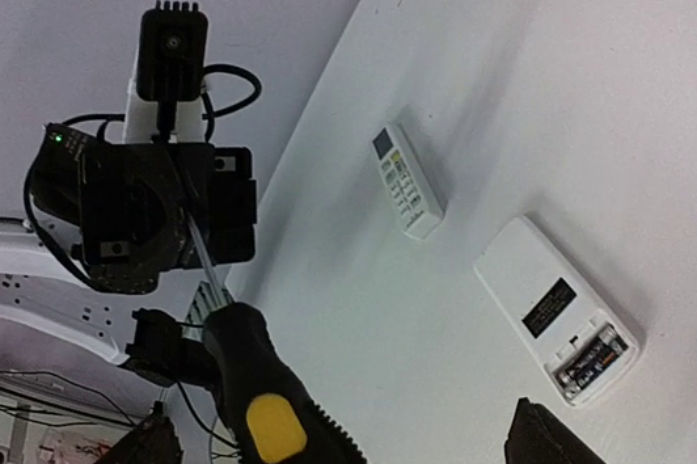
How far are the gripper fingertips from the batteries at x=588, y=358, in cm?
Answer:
18.5cm
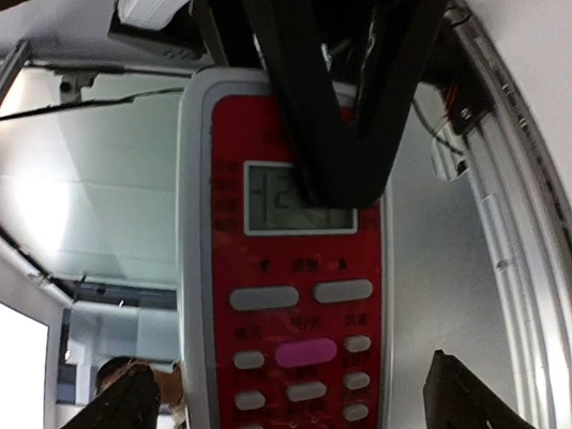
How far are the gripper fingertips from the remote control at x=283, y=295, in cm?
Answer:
3.5cm
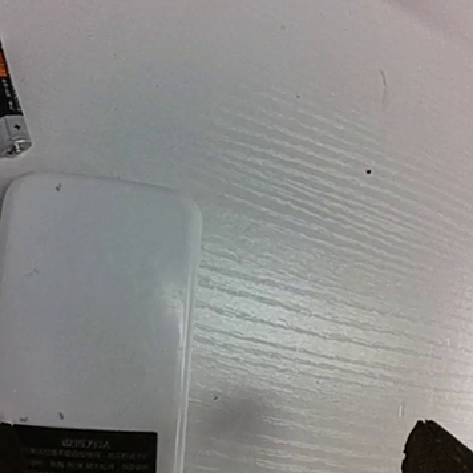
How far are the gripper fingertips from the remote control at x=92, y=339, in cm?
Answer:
4.1cm
